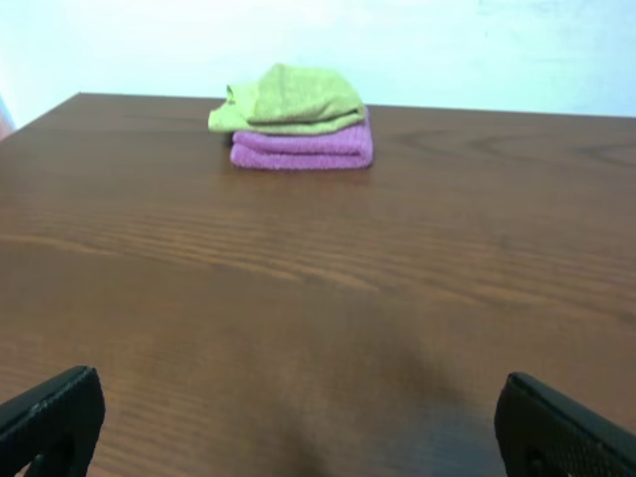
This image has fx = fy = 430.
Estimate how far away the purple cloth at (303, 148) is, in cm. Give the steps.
Physical size ~ 14.8 cm
Edge pixels: (230, 157), (371, 141)
Size in the image = sqrt((371 - 230)**2 + (157 - 141)**2) = 142 px
Depth = focal length * physical size / size in the image = 430 * 14.8 / 142 = 44.8 cm
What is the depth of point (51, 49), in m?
0.67
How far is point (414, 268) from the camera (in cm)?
33.6
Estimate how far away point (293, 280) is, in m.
0.33
